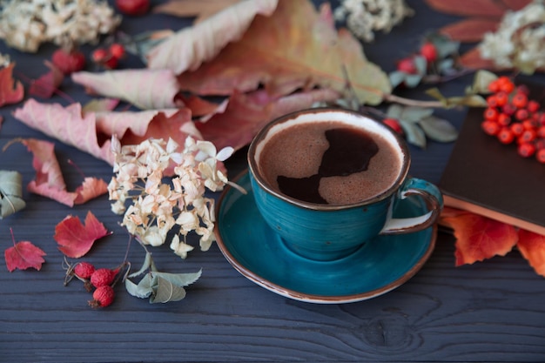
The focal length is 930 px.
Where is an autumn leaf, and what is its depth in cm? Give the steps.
Location: (104, 125)
Endpoints: (14, 115), (198, 132)
Size in the image = √((198 − 14)² + (132 − 115)²) = 185 px
Physical size ≈ 13.4 cm
Depth = focal length × physical size ÷ size in the image = 930 × 13.4 ÷ 185 = 67.4 cm
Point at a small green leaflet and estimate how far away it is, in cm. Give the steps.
Location: (159, 283)
Endpoints: (124, 282), (196, 280)
Size in the image = √((196 − 124)² + (282 − 280)²) = 72 px
Physical size ≈ 4.3 cm
Depth = focal length × physical size ÷ size in the image = 930 × 4.3 ÷ 72 = 55.5 cm
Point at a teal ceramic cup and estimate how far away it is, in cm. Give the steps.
Location: (344, 216)
Endpoints: (250, 174), (440, 211)
Size in the image = √((440 − 250)² + (211 − 174)²) = 194 px
Physical size ≈ 11.7 cm
Depth = focal length × physical size ÷ size in the image = 930 × 11.7 ÷ 194 = 56.1 cm
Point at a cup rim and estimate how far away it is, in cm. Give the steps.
Location: (327, 206)
Endpoints: (247, 157), (409, 166)
Size in the image = √((409 − 247)² + (166 − 157)²) = 162 px
Physical size ≈ 9.9 cm
Depth = focal length × physical size ÷ size in the image = 930 × 9.9 ÷ 162 = 56.8 cm
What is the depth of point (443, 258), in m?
0.603
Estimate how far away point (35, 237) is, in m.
0.617
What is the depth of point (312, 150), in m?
0.601
